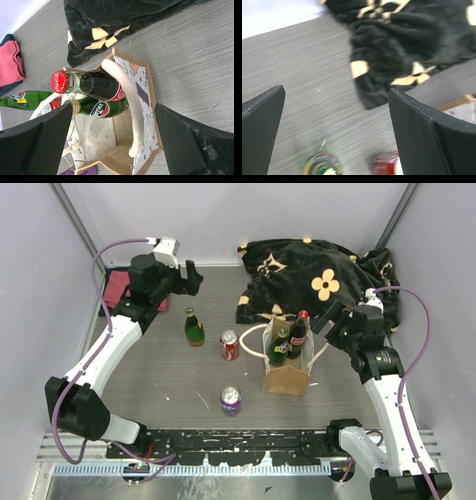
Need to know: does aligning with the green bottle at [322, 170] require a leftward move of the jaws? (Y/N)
Y.
